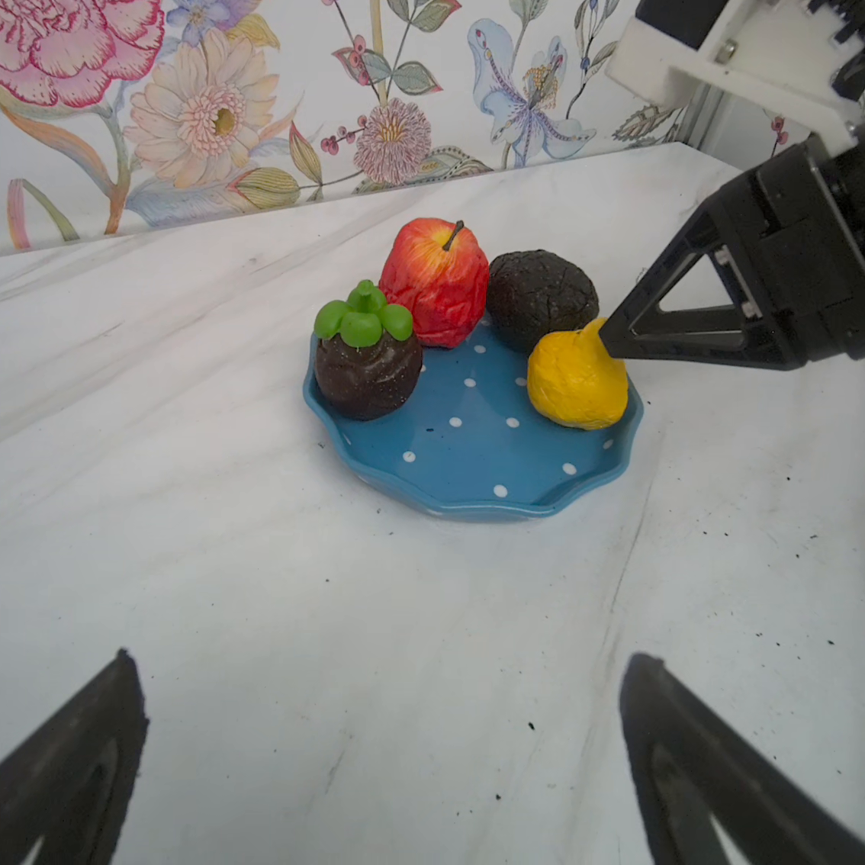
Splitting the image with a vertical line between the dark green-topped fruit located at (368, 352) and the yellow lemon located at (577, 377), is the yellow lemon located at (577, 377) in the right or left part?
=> right
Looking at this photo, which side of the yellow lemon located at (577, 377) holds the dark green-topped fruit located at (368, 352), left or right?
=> left
